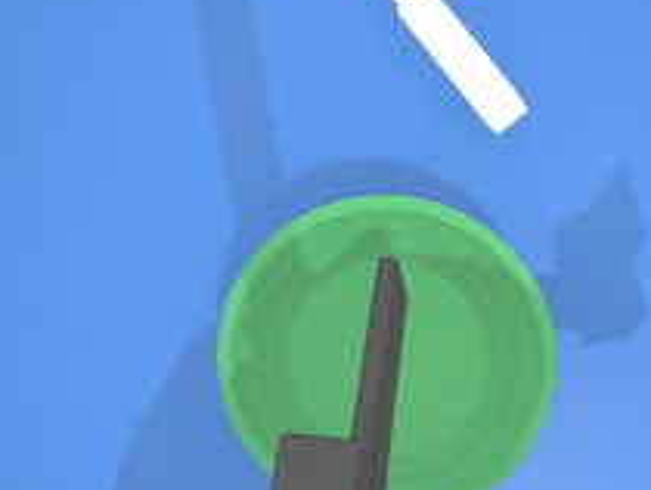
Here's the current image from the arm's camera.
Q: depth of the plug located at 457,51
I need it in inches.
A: 5.1 in.
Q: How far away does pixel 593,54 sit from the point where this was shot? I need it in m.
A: 0.134 m.
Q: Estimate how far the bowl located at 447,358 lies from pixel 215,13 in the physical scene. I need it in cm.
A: 10.5 cm.
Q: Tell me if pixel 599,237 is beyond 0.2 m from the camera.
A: No.
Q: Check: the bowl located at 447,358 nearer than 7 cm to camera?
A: No.
